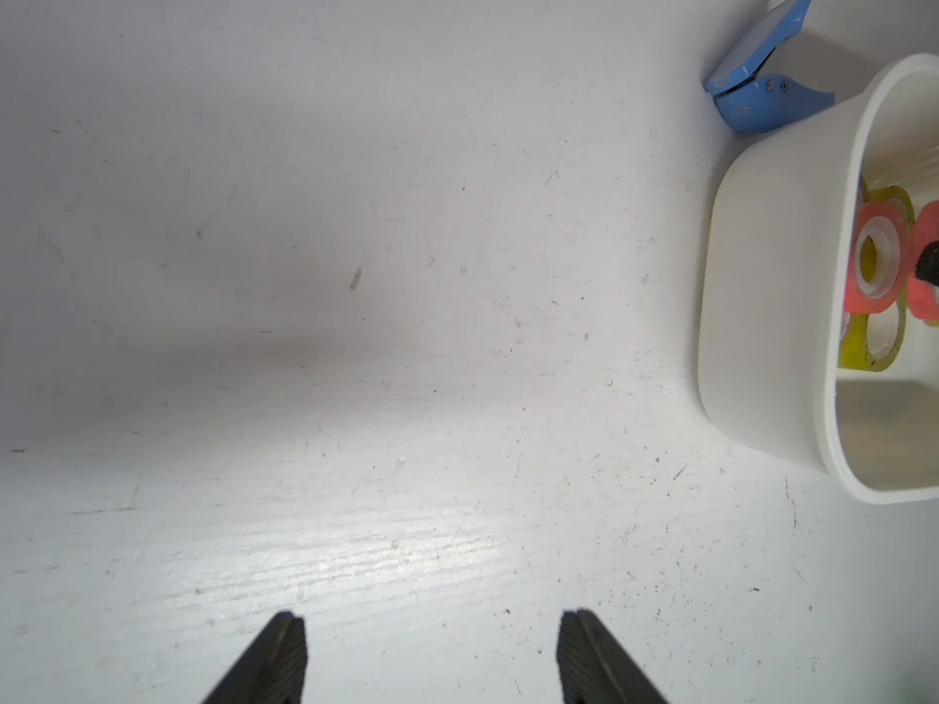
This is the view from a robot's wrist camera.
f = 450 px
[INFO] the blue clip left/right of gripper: Right.
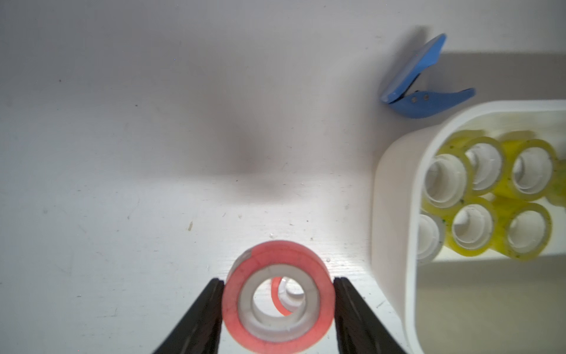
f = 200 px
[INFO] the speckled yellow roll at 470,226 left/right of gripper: Right.
